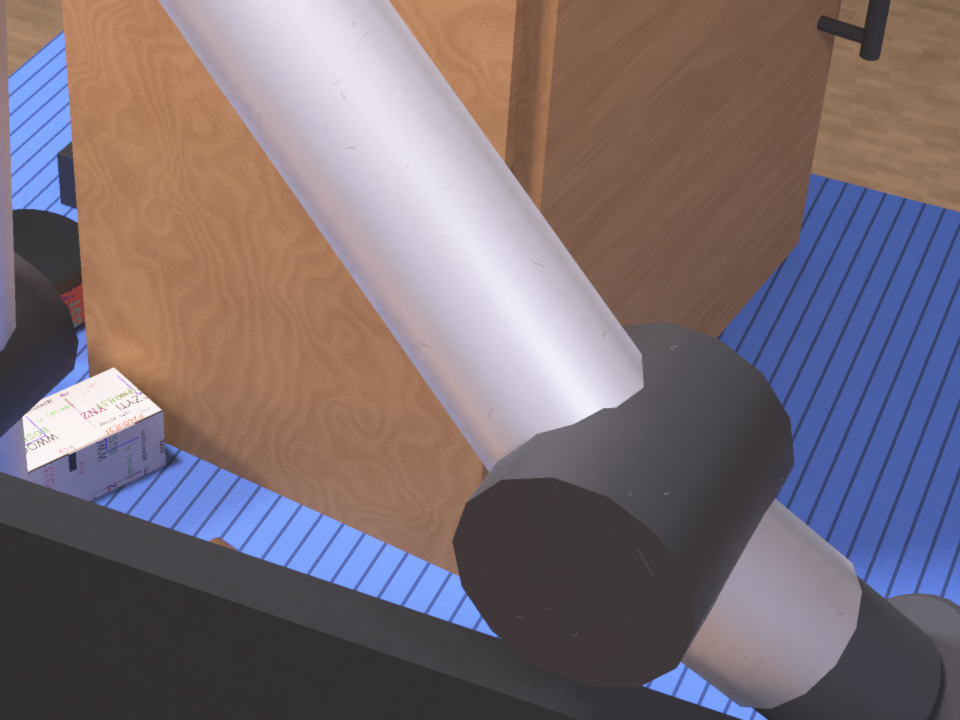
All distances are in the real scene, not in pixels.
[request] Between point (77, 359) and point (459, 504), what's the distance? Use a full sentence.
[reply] Point (77, 359) and point (459, 504) sit about 0.257m from each other.
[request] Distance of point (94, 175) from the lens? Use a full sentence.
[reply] The distance from the camera to point (94, 175) is 1.018m.
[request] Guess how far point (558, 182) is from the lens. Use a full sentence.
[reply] In camera coordinates, point (558, 182) has a depth of 0.902m.
